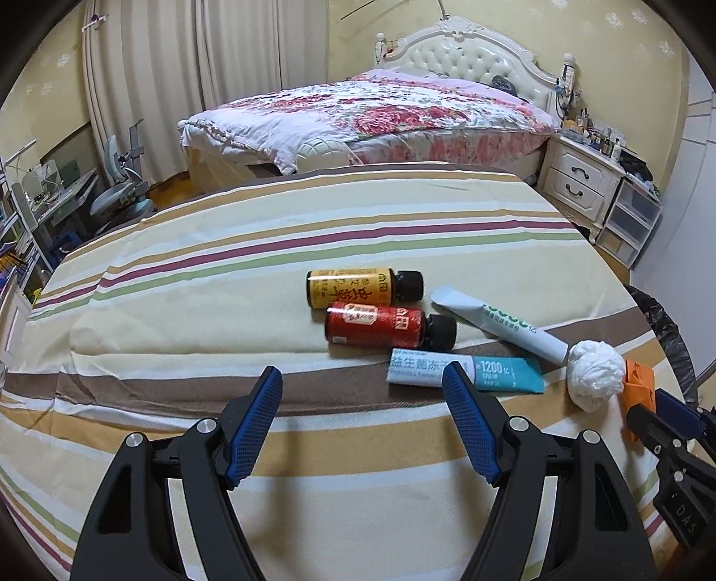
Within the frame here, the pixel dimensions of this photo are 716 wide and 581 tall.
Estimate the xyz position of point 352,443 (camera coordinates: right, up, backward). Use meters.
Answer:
(-0.005, -0.069, -0.120)

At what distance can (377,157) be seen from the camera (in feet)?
1.709

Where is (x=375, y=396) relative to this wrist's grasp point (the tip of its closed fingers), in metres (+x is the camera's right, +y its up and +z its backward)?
(0.007, -0.015, -0.006)

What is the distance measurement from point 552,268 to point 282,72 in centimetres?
305.9

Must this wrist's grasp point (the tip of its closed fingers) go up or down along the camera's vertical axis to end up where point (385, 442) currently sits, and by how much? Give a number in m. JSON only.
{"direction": "down", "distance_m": 0.034}

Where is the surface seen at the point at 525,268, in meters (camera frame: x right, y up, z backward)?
(0.134, 0.025, -0.195)

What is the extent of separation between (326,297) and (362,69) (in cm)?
320.0

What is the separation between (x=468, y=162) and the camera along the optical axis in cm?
77.0

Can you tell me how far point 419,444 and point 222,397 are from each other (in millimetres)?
109

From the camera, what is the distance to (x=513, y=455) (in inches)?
2.43

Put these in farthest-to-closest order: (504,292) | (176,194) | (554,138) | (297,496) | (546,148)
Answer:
(176,194) > (546,148) > (554,138) > (504,292) > (297,496)

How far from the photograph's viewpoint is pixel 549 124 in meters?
1.003

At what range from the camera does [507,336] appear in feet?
0.480

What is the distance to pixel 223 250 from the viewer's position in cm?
22.1

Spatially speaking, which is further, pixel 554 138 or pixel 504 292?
pixel 554 138

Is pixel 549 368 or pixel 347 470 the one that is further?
pixel 549 368

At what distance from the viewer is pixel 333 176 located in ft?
1.009

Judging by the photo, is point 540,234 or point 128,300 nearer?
point 128,300

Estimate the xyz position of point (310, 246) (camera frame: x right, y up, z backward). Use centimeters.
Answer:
(-4.2, 4.4, -21.8)

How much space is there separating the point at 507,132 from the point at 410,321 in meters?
1.106

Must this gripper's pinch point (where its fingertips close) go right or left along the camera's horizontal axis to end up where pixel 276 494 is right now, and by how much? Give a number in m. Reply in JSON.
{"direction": "left", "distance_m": 0.040}

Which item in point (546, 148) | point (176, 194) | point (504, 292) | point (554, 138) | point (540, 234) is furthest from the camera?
point (176, 194)

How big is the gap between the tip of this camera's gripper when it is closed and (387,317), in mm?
31

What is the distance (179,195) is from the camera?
1.829 metres

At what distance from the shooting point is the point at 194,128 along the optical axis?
1012mm

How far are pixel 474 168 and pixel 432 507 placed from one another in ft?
1.264
